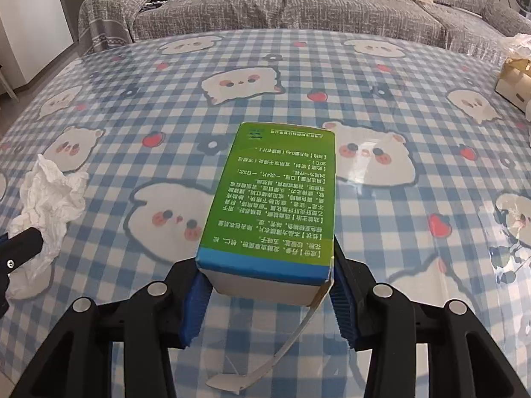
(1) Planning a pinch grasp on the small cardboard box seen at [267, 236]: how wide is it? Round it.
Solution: 5 centimetres
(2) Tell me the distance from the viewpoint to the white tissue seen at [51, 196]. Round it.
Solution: 14 centimetres
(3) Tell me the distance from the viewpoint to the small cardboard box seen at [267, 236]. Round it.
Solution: 9 centimetres
